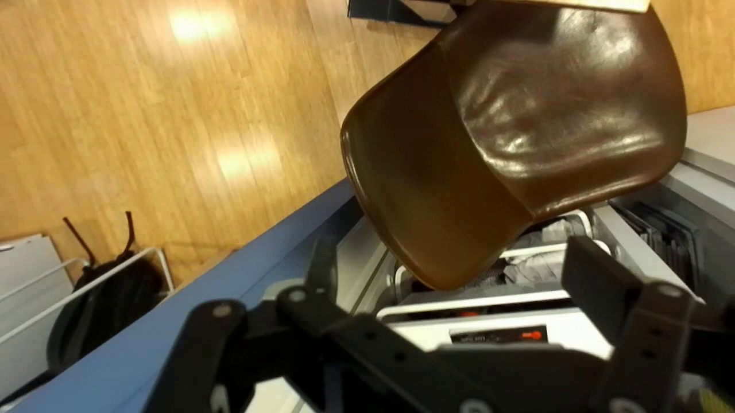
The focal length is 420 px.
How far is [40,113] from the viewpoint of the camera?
5.677 feet

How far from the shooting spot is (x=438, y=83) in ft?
2.677

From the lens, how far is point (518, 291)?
70.7cm

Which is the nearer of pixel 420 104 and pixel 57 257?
pixel 420 104

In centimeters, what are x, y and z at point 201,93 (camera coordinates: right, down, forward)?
(-60.3, -41.9, 150.9)

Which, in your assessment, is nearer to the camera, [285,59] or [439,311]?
[439,311]

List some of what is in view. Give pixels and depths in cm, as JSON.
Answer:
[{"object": "brown chair", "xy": [436, 171], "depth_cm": 77.9}]

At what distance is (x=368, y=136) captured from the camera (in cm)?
70.7

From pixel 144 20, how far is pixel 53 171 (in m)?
0.823

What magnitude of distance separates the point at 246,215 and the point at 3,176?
4.009 feet

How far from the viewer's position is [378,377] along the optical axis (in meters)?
0.081

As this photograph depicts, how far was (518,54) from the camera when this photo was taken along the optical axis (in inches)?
31.13

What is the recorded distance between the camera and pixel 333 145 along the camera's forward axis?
1437mm

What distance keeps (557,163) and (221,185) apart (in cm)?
121.9

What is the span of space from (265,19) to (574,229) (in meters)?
1.124

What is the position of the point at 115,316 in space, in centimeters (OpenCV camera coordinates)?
(-99.9, 42.1, 165.3)

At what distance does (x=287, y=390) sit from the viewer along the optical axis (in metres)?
0.508
